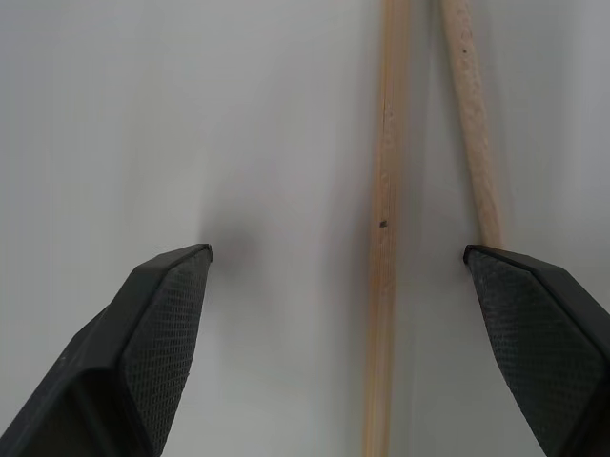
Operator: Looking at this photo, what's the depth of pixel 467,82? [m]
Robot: It's 0.097 m away.
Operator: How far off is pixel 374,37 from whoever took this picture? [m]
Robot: 0.100 m, roughly.
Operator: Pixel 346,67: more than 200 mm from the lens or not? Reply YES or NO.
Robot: NO.
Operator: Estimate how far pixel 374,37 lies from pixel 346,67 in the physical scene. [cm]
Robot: About 1.1 cm.
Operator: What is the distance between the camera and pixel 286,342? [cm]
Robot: Somewhere near 10.6 cm.
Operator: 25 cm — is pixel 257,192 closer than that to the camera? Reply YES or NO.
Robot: YES.
